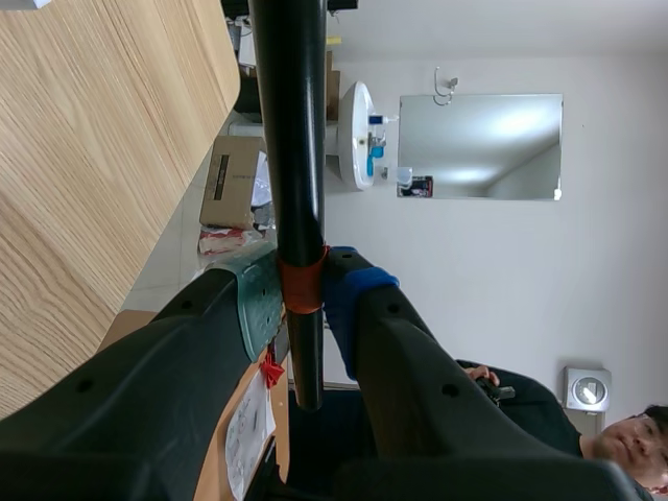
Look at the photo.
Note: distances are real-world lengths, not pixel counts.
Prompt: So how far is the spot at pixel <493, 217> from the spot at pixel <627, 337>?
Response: That's roughly 1.0 metres.

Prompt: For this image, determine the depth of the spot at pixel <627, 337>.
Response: About 2.2 metres from the camera.

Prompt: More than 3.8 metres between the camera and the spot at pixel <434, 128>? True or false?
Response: False.

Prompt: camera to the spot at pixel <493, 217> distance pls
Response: Approximately 2.3 metres.

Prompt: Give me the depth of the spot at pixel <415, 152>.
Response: Close to 2.4 metres.

